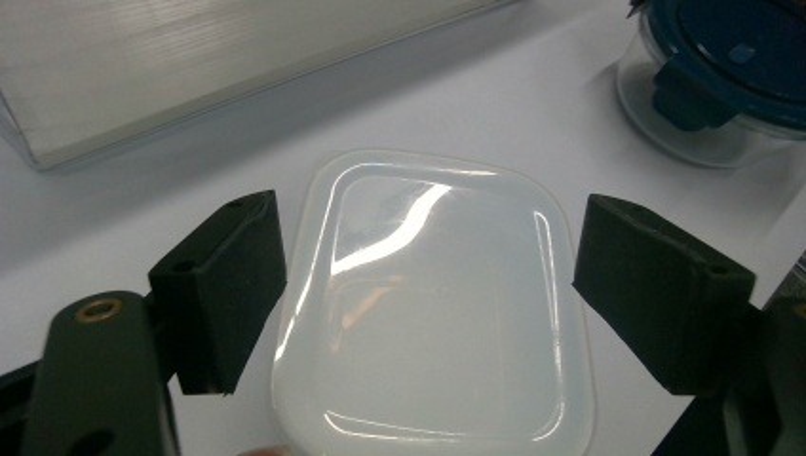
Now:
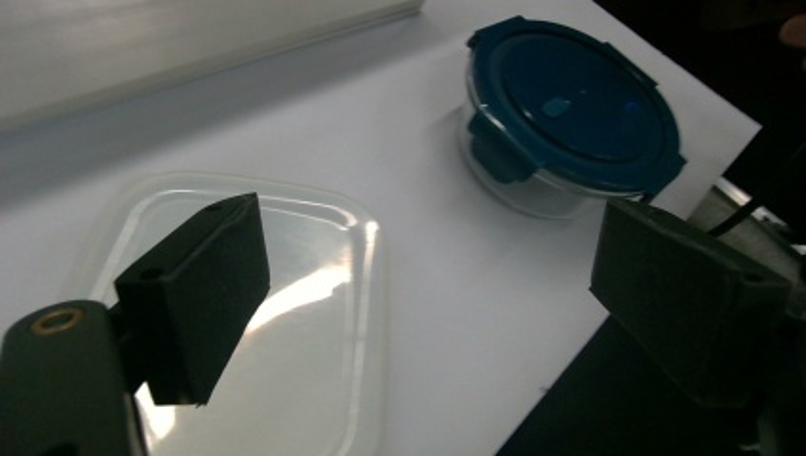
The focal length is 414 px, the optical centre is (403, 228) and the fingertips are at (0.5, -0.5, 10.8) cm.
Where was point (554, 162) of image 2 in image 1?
[753, 106]
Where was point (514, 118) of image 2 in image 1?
[705, 68]
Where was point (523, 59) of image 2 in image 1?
[698, 11]
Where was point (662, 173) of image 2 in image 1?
out of view
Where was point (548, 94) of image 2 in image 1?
[730, 42]
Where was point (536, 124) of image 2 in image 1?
[727, 71]
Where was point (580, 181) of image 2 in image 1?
[784, 123]
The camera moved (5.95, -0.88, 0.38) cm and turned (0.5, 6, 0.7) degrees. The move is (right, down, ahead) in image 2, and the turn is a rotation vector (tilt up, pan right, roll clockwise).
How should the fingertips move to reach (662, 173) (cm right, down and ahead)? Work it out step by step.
Same point in image 1: out of view, so can't triangulate
Estimated depth ≈ 24.9 cm
Right of the camera = (x - centre x) · depth / focal length = (662 - 403) · 24.9 / 414 = 15.6 cm
Down from the camera = (y - centre y) · depth / focal length = (173 - 228) · 24.9 / 414 = -3.3 cm
From the fingertips = (right, down, depth) - fingertips = (15.6, -3.3, 24.9) - (0.5, -0.5, 10.8) = (15.1, -2.8, 14.1) cm
Between the fingers? no
